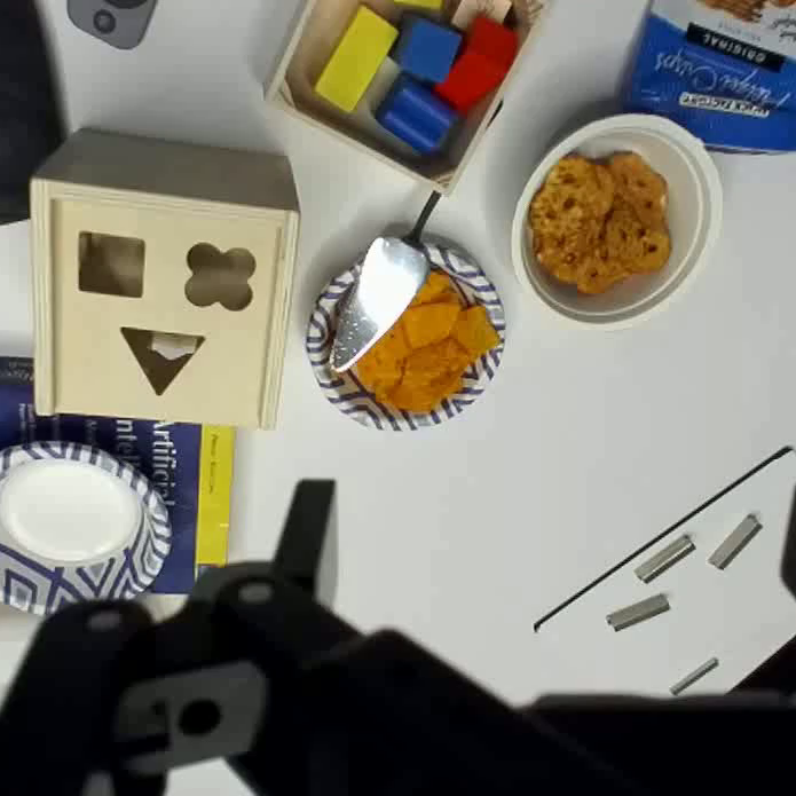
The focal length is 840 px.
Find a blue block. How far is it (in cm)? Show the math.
Location: (426, 47)
Endpoints: (398, 39), (454, 60)
Span in pixels = √((454 − 398)² + (60 − 39)²) = 60 px
Actual span ≈ 3.6 cm
Distance from the camera = focal length × actual span / span in pixels = 840 × 3.6 / 60 = 50.4 cm
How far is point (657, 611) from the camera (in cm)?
85.0
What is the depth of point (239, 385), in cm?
52.0
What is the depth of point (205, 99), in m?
0.559
